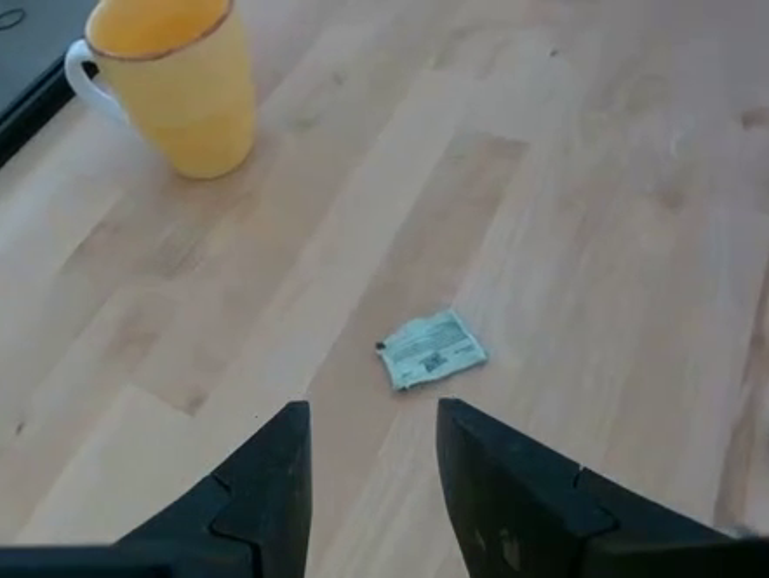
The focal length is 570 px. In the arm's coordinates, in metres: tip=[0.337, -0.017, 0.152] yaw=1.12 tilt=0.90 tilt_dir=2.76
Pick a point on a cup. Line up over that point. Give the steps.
Cup: at (195, 77)
Going straight down, the gripper lands at: (375, 554)
Offset right in the image ≈ -0.084 m
Offset up in the image ≈ 0.231 m
Image right, in the arm's axes = (cos(yaw), sin(yaw)) = (cos(1.12), sin(1.12)) = (0.436, 0.900)
Image up, in the arm's axes = (-sin(yaw), cos(yaw)) = (-0.900, 0.436)
Move = offset right × image right + offset up × image up = -0.084 × (0.436, 0.900) + 0.231 × (-0.900, 0.436) = (-0.245, 0.025) m
Target = tip + move = (0.337, -0.017) + (-0.245, 0.025) = (0.092, 0.008) m
Length of the move = √((-0.245)² + 0.025²) = 0.246 m
Lined up already (within 0.02 m)? 0.246 ≥ 0.02, so no
